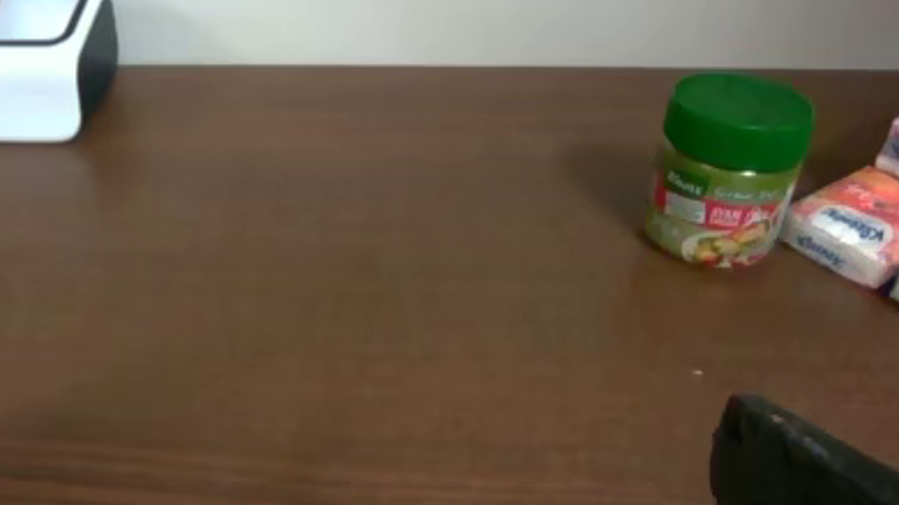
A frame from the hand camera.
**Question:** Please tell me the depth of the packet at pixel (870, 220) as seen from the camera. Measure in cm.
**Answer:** 37.6cm.

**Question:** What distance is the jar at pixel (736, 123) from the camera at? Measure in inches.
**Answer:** 13.6in.

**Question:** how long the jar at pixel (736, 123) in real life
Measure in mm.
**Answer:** 98mm.

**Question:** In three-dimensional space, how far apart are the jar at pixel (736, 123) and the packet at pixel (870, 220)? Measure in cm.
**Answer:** 10.2cm.

